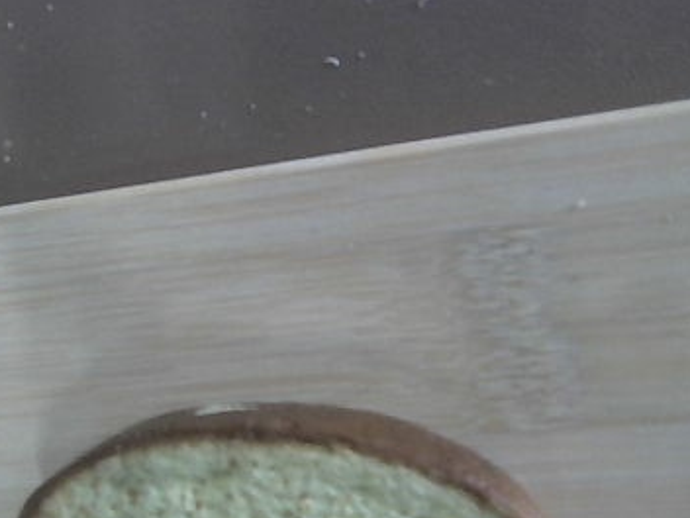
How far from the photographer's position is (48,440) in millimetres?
192

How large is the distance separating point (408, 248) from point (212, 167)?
4.9 centimetres

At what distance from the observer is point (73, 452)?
192 millimetres

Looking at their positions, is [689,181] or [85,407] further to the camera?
[85,407]

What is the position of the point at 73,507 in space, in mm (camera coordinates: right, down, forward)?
(-53, 48, 174)

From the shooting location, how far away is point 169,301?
7.18 inches

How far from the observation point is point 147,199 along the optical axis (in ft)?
0.591

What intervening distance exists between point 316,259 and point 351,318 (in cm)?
1.3

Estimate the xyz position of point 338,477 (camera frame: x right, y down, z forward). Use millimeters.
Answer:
(-1, 39, 164)

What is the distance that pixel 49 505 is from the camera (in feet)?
0.573

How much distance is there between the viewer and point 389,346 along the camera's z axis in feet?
0.577

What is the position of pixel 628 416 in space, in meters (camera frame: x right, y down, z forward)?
(0.050, 0.028, 0.169)

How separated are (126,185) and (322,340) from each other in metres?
0.058

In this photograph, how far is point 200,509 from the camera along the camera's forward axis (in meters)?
0.170

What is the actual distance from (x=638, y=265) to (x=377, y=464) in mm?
58

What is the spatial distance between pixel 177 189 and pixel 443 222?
0.174 feet

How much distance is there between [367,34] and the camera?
18.3 cm

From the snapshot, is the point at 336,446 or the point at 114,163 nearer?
the point at 336,446

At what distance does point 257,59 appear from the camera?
188 mm

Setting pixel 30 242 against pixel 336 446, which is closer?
pixel 336 446

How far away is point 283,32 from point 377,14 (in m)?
0.020
